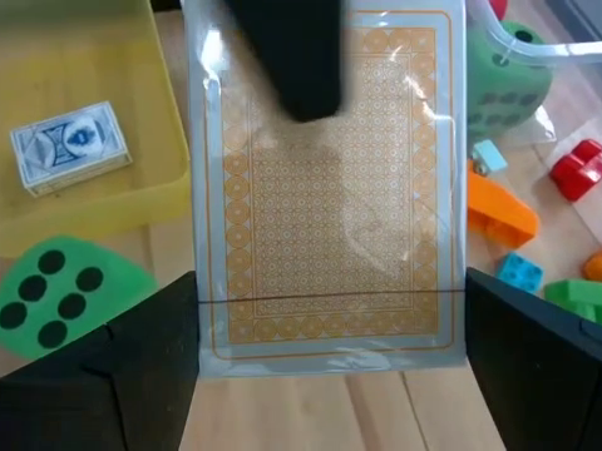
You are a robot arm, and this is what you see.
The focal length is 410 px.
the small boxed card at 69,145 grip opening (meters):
0.091
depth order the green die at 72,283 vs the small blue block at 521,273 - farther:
small blue block
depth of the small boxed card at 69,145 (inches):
14.5
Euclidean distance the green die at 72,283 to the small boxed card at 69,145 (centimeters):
16.8
